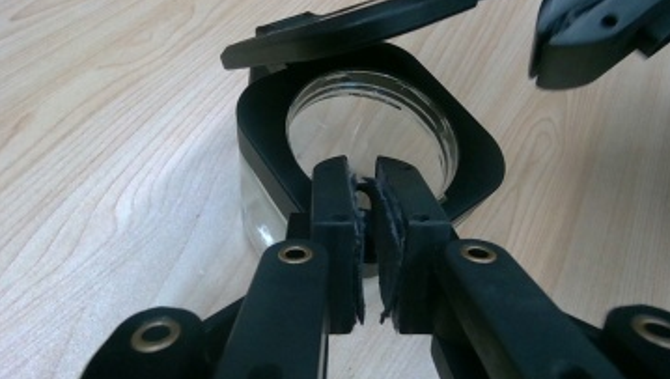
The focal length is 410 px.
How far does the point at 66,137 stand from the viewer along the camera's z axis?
7.98 inches

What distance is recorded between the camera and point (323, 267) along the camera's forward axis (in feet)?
0.230

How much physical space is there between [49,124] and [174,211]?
0.083m

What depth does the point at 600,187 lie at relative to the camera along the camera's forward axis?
0.818 ft

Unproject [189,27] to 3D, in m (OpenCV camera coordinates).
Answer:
(-0.092, -0.103, 0.257)

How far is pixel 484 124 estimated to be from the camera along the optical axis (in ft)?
0.853

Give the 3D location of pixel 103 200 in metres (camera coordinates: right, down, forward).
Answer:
(-0.109, 0.005, 0.189)

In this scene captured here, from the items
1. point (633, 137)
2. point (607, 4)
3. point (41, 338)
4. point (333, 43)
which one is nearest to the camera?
point (607, 4)

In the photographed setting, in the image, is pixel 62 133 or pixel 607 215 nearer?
pixel 62 133

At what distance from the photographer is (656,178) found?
263 mm

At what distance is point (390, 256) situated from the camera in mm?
84

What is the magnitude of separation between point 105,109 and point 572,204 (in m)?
0.268

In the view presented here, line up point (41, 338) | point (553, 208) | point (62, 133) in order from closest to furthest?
point (41, 338)
point (62, 133)
point (553, 208)

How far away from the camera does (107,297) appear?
6.61 inches

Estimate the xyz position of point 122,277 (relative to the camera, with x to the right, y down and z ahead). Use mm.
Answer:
(-92, 38, 173)

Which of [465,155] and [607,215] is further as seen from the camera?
[607,215]

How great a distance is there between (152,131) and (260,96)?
4.62 inches

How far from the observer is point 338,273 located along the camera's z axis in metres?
0.081

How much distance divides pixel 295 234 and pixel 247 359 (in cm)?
3.9

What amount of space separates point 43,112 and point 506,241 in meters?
0.252

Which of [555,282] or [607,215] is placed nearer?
[555,282]

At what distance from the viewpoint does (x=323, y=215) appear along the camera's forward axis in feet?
0.270

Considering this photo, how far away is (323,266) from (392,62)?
10.0 cm
